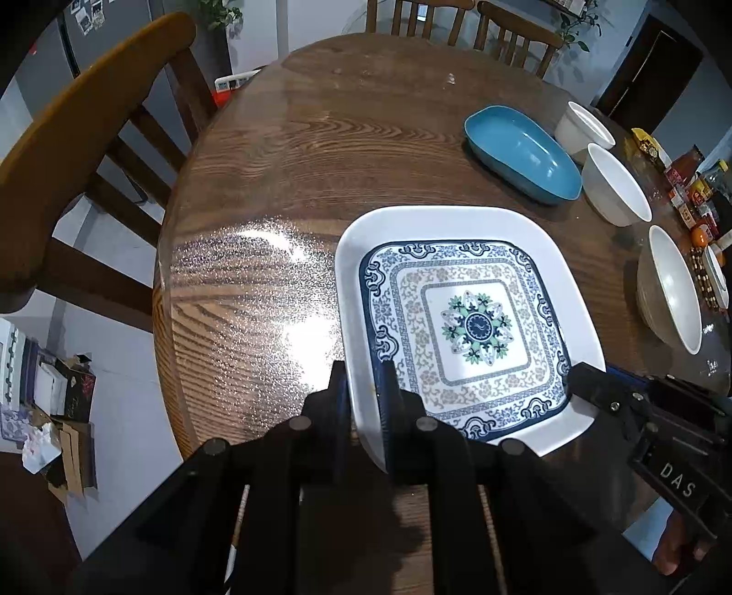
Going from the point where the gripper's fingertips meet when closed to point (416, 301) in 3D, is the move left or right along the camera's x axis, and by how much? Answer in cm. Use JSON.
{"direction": "right", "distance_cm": 2.6}

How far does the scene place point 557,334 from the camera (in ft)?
0.475

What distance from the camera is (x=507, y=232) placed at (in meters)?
0.168

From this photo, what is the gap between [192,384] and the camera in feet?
0.437

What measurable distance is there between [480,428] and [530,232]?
128mm

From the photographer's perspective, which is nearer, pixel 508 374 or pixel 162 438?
pixel 508 374

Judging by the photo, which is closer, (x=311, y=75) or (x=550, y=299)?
(x=550, y=299)

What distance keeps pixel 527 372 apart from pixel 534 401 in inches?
0.68

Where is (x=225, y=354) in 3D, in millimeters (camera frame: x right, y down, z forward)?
(-80, 32, 142)

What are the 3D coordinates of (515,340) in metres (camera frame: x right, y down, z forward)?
(0.084, 0.023, 0.142)

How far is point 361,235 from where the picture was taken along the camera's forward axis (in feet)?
0.491

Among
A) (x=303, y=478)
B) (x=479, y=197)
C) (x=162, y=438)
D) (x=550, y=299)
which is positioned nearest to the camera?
(x=303, y=478)

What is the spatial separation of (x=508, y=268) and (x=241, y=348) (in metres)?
0.168

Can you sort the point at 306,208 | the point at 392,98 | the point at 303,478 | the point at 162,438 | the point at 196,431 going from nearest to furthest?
the point at 303,478 → the point at 196,431 → the point at 306,208 → the point at 392,98 → the point at 162,438

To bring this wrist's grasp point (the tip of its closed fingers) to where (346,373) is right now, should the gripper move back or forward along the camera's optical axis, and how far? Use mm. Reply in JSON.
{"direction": "back", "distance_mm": 20}

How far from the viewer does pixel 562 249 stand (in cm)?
20.1

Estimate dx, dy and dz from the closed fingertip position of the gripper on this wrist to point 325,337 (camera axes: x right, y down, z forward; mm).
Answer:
(-23, -13, 22)

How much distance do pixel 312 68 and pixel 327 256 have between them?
306mm

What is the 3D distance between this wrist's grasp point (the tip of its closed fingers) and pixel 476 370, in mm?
56

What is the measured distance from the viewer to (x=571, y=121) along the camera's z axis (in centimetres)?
23.1

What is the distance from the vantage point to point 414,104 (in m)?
0.256

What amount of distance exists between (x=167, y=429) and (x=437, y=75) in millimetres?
1211

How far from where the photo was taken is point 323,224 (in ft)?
0.590

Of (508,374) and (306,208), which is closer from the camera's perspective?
(508,374)

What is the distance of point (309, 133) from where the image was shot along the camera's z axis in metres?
0.217

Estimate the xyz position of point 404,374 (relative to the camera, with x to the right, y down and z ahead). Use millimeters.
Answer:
(17, 36, 130)

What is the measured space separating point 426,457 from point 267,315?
0.386 feet
